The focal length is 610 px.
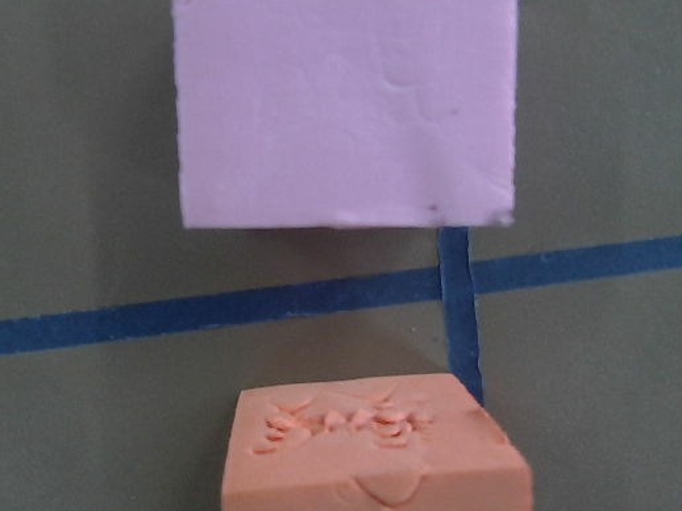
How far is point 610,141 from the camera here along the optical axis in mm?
177

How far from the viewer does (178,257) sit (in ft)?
0.549

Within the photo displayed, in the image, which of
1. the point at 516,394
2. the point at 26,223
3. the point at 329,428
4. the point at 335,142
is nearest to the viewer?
the point at 335,142

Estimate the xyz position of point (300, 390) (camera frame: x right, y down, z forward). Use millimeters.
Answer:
(-11, 37, 169)

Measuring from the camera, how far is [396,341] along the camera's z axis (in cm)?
17.7

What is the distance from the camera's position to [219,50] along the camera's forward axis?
0.106m

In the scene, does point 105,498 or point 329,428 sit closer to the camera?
point 329,428

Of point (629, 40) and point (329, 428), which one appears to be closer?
point (329, 428)

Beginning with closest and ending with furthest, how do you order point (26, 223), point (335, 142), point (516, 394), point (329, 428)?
point (335, 142) → point (329, 428) → point (26, 223) → point (516, 394)

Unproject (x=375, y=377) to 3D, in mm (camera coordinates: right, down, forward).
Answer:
(10, 35, 178)

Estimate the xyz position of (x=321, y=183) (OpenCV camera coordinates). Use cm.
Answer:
(-0.3, -1.3, 11.1)

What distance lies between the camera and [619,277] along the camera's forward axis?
0.182 meters

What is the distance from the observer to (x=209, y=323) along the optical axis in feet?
0.560

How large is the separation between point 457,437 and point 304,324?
58 mm

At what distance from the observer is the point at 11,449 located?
0.169 m

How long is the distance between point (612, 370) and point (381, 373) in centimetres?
7.0

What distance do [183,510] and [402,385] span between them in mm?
74

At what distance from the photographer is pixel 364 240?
17.2 cm

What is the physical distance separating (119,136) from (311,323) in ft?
0.241

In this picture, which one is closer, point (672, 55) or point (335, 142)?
point (335, 142)

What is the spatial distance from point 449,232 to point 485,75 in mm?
68

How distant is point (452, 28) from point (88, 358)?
128 millimetres

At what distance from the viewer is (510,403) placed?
0.601 feet
